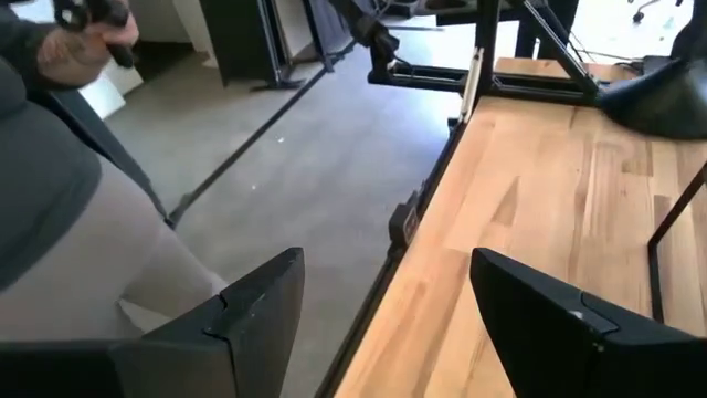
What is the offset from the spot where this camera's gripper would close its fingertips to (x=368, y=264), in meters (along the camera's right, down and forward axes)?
(0.023, 0.262, 1.427)

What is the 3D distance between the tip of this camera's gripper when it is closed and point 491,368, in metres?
0.378

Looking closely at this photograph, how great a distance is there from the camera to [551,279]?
8.0 cm

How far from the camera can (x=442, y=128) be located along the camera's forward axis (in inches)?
83.37

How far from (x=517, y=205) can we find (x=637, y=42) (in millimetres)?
2681

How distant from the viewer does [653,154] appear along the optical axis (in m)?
0.600

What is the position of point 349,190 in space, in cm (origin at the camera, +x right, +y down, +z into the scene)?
(-5.7, -4.5, 187.3)

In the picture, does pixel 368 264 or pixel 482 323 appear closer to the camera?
pixel 482 323

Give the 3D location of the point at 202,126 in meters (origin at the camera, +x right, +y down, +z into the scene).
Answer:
(-1.144, -0.526, 2.580)

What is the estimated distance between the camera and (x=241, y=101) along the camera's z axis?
2.758m

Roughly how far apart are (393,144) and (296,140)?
2.056ft

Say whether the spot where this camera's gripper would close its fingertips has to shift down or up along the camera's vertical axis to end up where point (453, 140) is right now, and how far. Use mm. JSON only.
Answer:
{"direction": "up", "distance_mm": 134}

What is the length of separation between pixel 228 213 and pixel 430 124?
1.272 metres

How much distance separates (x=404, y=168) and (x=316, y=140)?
629 millimetres

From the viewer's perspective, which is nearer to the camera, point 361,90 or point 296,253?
point 296,253

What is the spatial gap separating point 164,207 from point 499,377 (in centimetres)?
205.8

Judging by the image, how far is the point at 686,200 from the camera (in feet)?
1.390

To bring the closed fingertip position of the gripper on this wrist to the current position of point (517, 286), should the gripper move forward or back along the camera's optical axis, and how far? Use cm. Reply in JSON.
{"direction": "back", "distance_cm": 2.9}

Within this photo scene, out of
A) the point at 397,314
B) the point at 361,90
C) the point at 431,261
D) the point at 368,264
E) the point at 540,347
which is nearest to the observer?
the point at 540,347

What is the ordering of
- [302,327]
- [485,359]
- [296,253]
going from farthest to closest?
[302,327] → [485,359] → [296,253]

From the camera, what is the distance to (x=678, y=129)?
0.615 metres

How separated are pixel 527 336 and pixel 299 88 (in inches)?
112.08

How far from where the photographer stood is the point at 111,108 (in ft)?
9.705

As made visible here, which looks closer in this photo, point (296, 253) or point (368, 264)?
point (296, 253)

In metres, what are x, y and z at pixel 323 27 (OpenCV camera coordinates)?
(-0.303, -1.388, 2.875)

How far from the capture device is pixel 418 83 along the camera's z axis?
87.1cm

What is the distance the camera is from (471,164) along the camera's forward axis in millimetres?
653
